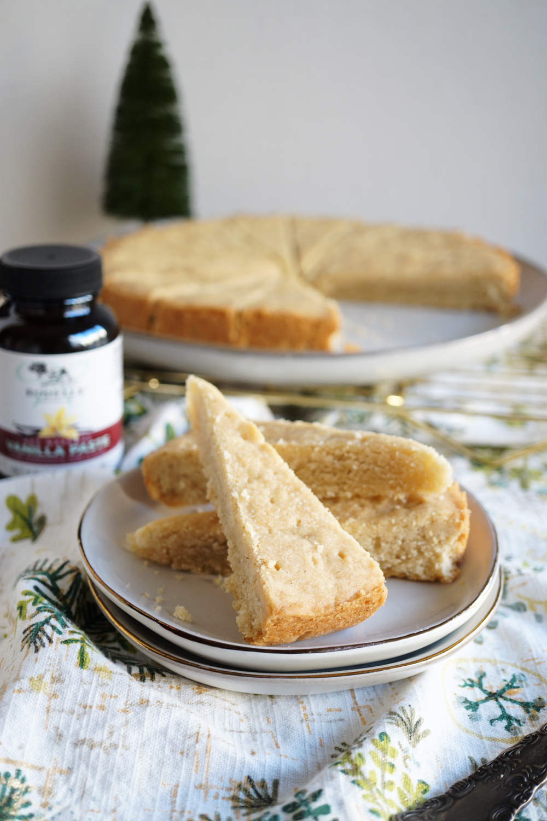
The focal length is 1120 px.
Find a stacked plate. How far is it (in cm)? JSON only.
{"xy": [277, 667], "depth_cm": 36.0}
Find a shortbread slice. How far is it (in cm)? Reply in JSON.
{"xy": [365, 519], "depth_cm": 41.4}
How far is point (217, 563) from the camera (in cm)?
41.4
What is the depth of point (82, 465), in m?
0.49
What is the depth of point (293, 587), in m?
0.36
